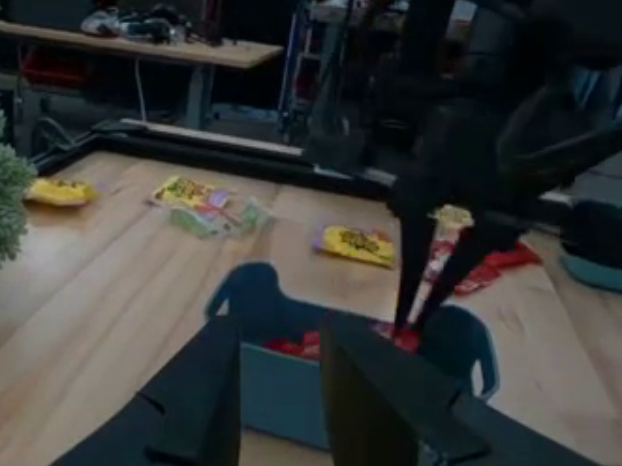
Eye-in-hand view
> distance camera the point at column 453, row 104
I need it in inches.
12.6 in
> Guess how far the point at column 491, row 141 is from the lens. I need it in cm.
31.3 cm
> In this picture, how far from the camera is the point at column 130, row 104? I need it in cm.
304.7 cm
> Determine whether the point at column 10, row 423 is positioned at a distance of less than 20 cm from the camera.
nope
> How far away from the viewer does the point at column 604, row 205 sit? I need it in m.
0.330 m
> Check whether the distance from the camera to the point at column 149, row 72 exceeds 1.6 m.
yep
